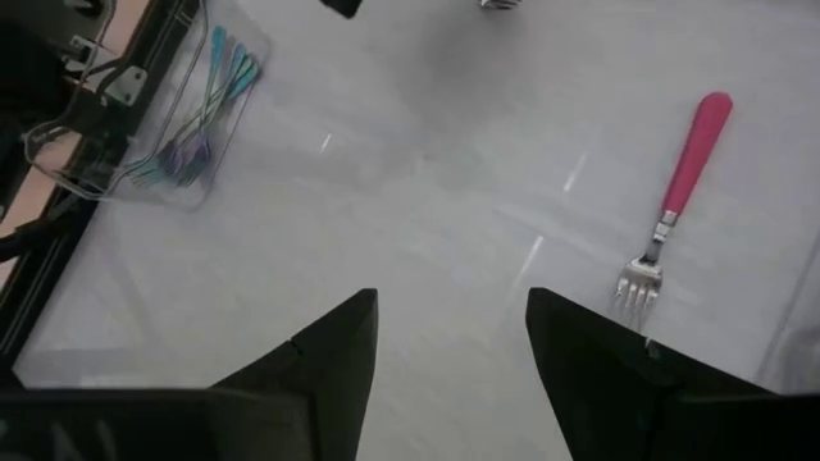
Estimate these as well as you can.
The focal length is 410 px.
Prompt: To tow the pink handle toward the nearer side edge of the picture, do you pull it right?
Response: yes

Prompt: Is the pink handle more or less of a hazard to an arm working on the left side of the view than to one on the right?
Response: less

